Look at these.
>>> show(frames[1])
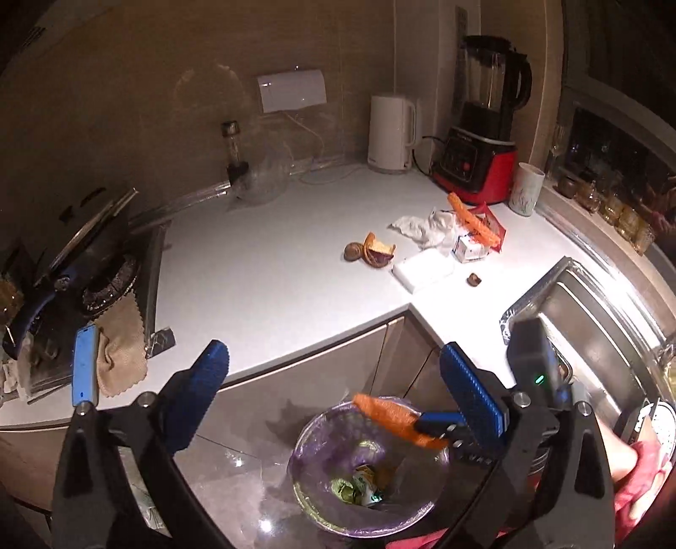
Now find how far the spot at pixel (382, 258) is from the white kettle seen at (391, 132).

0.46 m.

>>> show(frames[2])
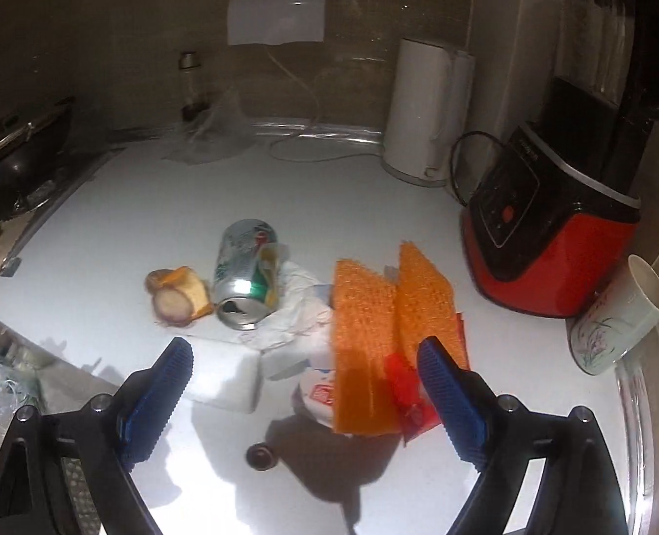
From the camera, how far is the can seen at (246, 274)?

0.27 m.

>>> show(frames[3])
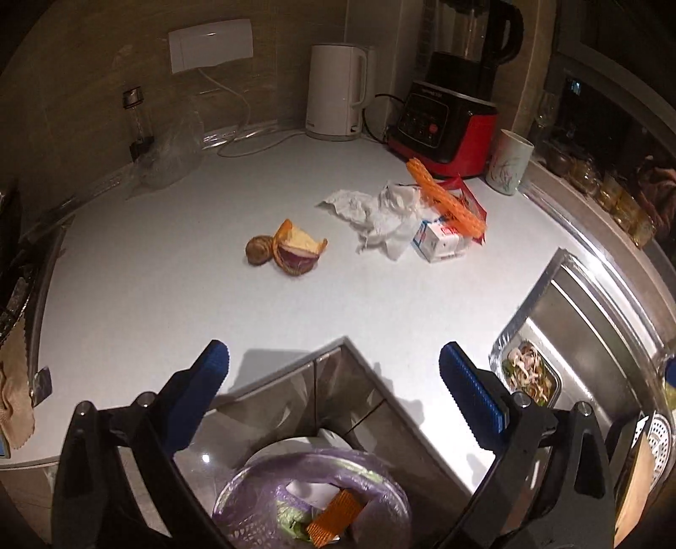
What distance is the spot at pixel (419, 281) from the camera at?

0.30 m.

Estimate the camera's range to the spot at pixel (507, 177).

0.44 m.

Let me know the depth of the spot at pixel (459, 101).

0.37 m.

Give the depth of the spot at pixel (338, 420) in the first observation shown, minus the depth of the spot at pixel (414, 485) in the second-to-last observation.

0.22 m.

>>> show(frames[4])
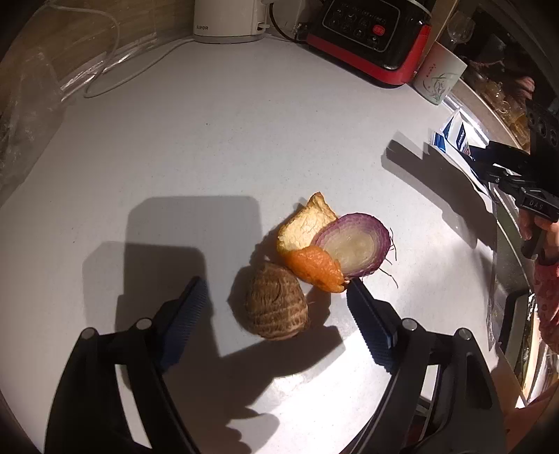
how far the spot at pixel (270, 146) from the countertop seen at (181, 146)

0.08 m.

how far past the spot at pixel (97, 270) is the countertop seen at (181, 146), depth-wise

0.05 m.

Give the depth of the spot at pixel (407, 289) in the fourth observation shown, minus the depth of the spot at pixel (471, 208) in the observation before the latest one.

-0.22 m.

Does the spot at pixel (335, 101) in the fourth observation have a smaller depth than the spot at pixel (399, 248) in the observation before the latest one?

Yes.

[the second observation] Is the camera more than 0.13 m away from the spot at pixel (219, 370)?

Yes.

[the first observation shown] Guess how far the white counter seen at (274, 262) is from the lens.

0.48 m.

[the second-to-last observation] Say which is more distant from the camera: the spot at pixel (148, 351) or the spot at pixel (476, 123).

The spot at pixel (476, 123).

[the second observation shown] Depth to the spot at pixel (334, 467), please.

0.21 m.

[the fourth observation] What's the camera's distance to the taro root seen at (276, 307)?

0.10 m.

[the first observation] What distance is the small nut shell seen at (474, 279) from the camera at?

0.41 m.

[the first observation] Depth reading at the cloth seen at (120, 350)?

0.32 m.

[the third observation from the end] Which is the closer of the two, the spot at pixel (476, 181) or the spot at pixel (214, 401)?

The spot at pixel (214, 401).

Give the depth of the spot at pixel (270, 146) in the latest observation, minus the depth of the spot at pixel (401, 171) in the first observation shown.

-0.57 m.

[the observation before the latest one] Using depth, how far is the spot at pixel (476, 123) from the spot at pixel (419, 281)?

0.37 m.

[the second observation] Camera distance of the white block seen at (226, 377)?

0.26 m.

